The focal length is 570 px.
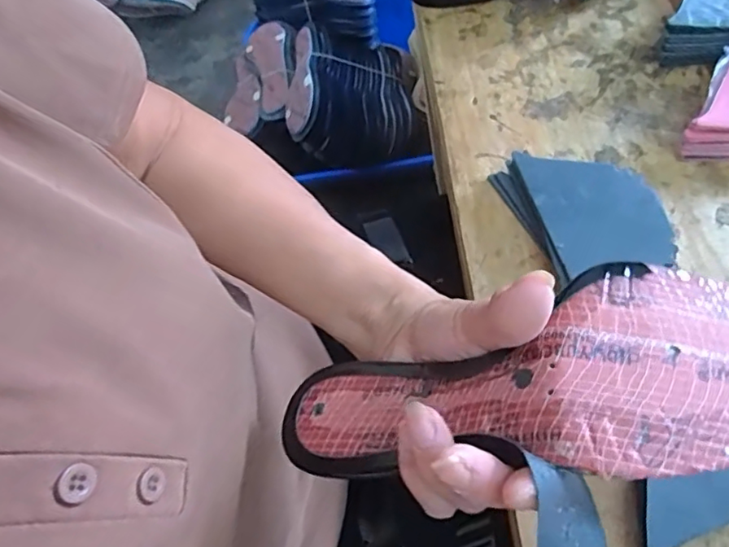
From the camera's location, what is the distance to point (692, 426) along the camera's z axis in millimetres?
187

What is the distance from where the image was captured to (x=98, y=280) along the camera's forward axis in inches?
8.74

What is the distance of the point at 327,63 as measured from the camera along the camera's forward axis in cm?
104.9

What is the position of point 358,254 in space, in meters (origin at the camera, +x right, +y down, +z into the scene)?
(0.000, -0.012, 0.323)

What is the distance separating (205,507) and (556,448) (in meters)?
0.145

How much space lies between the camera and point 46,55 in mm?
255

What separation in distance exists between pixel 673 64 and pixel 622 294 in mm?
331

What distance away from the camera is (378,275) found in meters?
0.313

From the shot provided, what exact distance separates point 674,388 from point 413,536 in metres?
0.276

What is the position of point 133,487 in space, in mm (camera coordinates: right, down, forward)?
(-75, 72, 219)

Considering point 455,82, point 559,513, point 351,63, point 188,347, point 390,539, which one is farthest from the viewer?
point 351,63

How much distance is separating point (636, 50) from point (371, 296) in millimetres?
345

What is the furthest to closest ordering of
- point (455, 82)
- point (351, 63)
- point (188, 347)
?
1. point (351, 63)
2. point (455, 82)
3. point (188, 347)

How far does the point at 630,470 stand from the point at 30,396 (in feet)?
0.637

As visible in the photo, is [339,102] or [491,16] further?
[339,102]

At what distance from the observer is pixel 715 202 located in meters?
0.378

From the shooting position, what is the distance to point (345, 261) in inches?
12.63

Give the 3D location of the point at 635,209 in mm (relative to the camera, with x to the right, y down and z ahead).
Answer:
(189, -44, 361)

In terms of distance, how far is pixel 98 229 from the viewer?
22.6cm

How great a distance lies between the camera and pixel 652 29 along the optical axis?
45.7cm

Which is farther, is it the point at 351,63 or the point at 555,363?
the point at 351,63

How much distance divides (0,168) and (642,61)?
45.5 cm
